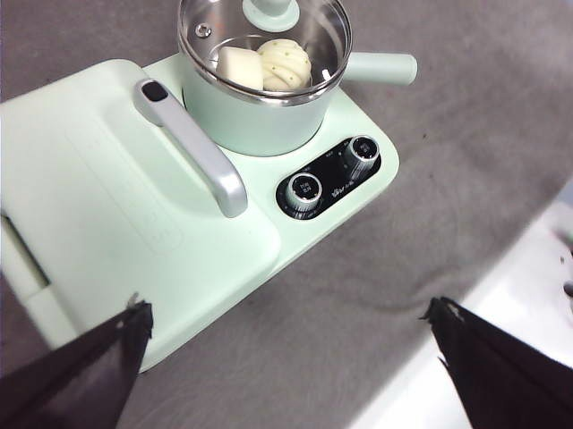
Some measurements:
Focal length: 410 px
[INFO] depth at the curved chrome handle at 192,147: 13.0 inches
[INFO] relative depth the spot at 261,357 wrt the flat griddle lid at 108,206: 2.3 inches
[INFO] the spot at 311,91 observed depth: 13.6 inches
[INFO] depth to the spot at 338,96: 18.9 inches
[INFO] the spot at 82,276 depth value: 12.0 inches
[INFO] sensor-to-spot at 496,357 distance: 3.5 inches
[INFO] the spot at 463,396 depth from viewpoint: 4.1 inches
